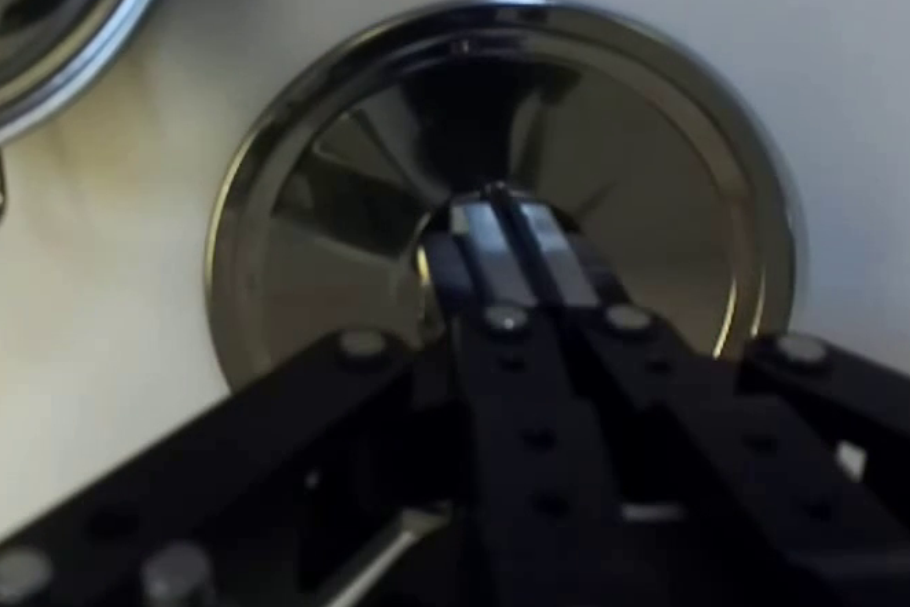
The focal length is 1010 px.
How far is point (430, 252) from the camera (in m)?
0.162
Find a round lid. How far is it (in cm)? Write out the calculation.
Location: (513, 90)
Opposite edges: (219, 201), (776, 165)
Apparent span = √((776 − 219)² + (201 − 165)²) = 558 px
Physical span ≈ 9.0 cm
Distance from the camera = focal length × physical span ÷ apparent span = 1010 × 9.0 ÷ 558 = 16.3 cm
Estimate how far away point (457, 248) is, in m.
0.162
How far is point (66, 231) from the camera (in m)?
0.173
